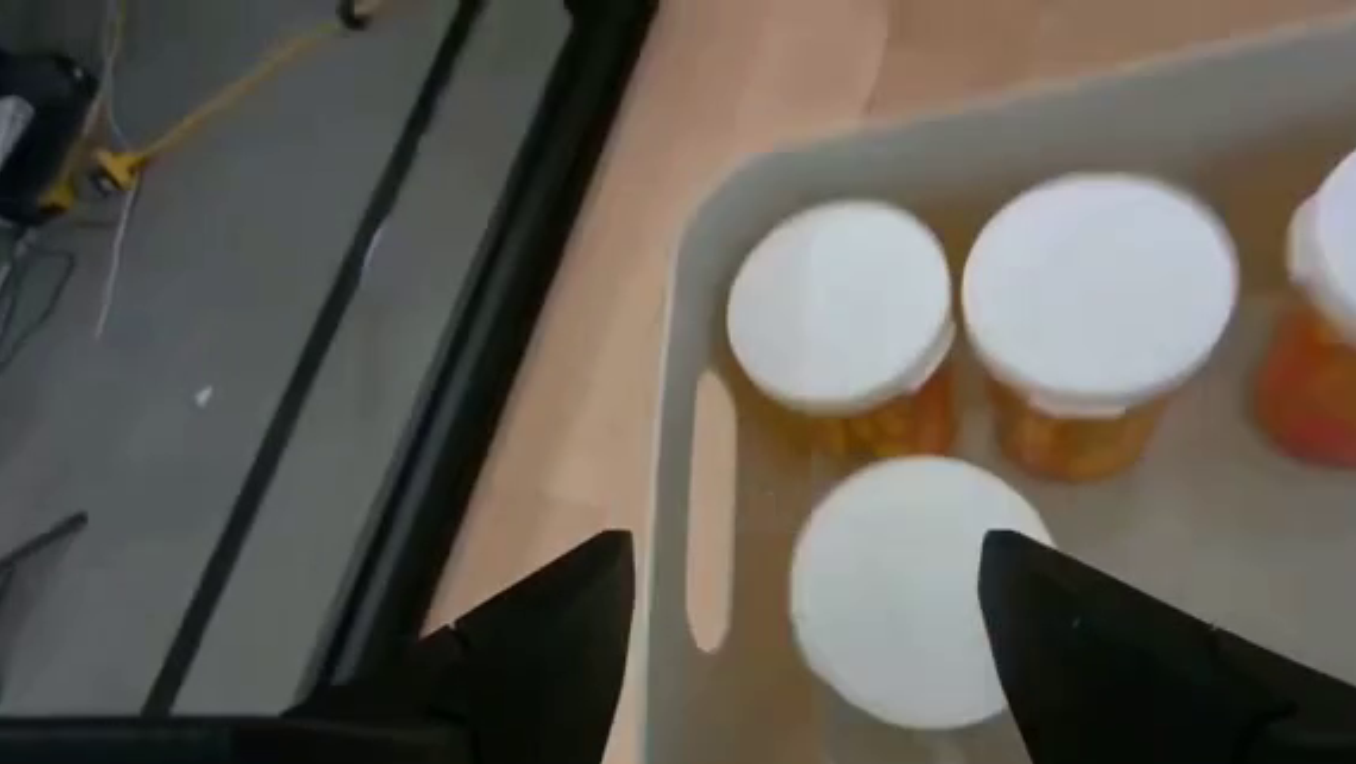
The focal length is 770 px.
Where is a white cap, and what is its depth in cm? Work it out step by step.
Pixel: (890, 631)
Endpoints: (876, 717), (946, 459)
Span in the image = sqrt((946 - 876)^2 + (717 - 459)^2) = 267 px
Physical span: about 4.5 cm
Distance = focal length * physical span / span in the image = 770 * 4.5 / 267 = 13.0 cm
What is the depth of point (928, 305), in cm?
14.6
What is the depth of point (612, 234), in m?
0.269
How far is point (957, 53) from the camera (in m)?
0.245
